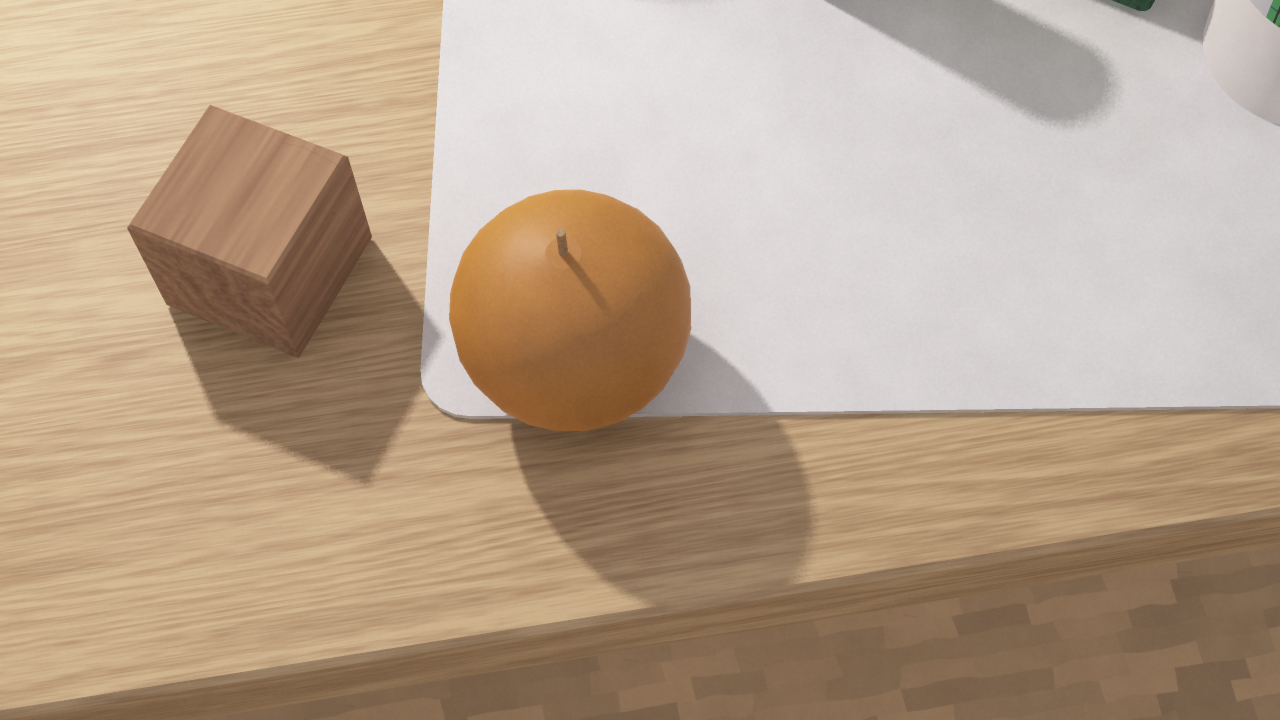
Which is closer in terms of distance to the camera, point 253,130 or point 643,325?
point 643,325

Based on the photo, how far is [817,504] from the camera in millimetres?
522

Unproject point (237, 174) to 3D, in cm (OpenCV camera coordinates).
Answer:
(-11.2, -5.2, 52.5)

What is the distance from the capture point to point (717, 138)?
1.897 feet

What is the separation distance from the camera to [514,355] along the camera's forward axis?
19.25 inches

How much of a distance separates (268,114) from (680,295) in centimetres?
16.6

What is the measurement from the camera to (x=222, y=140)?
531 mm

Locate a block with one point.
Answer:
(252,230)

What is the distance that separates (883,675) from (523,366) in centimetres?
71.1

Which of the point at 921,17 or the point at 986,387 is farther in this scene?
the point at 921,17

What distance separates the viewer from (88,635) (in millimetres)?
511

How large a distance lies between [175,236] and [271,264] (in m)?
0.03

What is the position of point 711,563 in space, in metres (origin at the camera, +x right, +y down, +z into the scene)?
(0.020, 0.056, 0.515)

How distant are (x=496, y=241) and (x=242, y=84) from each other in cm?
14.3

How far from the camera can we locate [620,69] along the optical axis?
23.28 inches

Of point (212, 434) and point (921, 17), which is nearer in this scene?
point (212, 434)

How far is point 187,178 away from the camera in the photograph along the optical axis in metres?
0.53

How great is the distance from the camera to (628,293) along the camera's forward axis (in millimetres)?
489
